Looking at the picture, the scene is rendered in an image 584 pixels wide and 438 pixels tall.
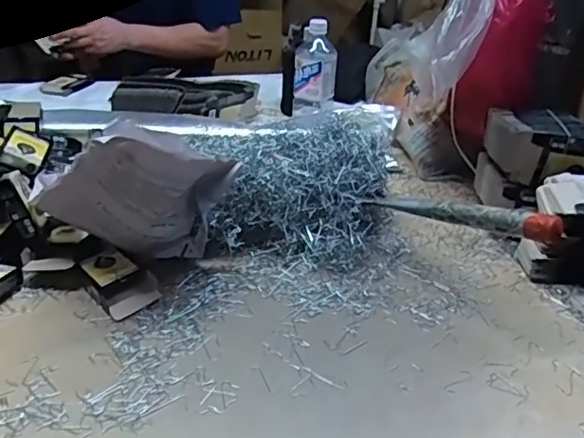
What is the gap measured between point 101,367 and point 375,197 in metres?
0.368

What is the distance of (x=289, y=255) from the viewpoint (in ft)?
2.150

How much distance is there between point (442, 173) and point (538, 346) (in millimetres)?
382

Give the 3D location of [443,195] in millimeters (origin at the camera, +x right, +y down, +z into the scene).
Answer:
(230, -35, 832)

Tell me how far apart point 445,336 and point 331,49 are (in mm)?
585

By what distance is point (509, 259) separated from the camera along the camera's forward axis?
66.9 cm

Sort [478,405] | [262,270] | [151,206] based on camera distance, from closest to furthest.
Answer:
[478,405]
[151,206]
[262,270]

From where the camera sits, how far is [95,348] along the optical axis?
52.2 centimetres

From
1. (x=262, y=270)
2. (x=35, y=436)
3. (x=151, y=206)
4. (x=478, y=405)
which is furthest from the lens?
(x=262, y=270)

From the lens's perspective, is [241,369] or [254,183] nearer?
[241,369]

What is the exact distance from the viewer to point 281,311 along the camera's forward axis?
1.912ft

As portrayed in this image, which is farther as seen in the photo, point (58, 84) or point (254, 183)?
point (58, 84)

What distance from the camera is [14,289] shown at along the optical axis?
0.590 m

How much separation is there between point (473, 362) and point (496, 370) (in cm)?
2.1

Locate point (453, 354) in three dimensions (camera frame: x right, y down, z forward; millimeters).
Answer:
(159, 133, 540)

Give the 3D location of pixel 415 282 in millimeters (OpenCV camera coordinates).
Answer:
(144, 73, 636)

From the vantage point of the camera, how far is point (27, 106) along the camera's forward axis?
84.6cm

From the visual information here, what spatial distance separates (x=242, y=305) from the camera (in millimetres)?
589

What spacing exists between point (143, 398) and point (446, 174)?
591 mm

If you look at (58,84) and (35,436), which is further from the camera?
(58,84)

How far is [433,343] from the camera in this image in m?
0.550

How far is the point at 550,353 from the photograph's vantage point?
54.4cm

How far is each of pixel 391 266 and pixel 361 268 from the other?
39 mm
